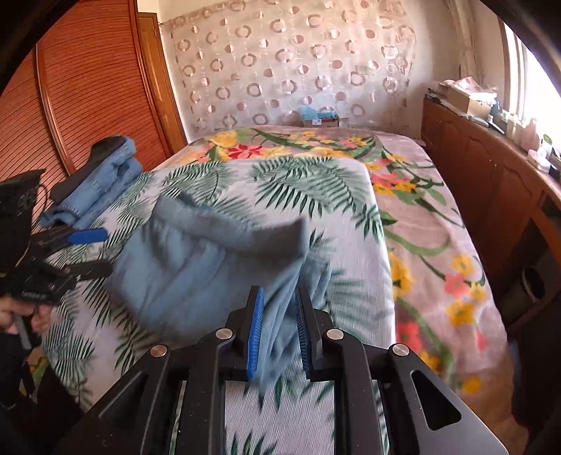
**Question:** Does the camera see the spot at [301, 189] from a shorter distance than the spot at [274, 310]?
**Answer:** nope

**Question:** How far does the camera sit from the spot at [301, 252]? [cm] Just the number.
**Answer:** 17.3

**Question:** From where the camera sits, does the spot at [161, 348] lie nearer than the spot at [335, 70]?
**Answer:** yep

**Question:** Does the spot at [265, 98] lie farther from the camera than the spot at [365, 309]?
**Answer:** yep

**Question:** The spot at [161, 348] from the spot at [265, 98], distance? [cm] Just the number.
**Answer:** 211.6

